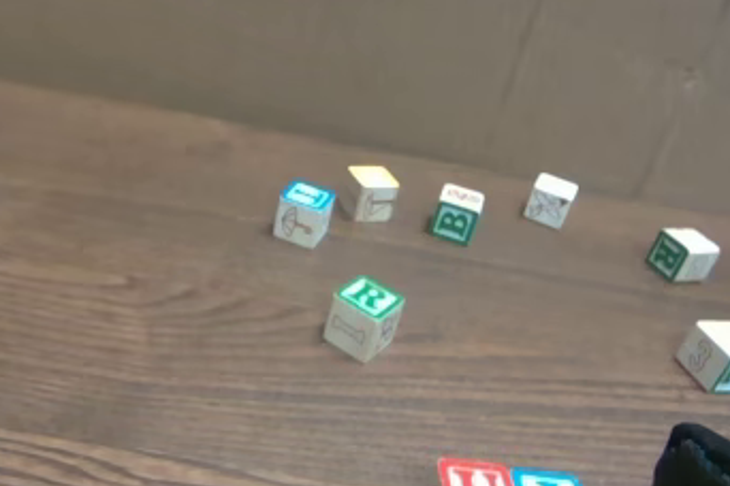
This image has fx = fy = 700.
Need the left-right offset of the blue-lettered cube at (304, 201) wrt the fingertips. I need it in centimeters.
0.9 cm to the right
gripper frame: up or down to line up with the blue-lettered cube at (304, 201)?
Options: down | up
down
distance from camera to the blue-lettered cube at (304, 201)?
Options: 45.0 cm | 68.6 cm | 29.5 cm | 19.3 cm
45.0 cm
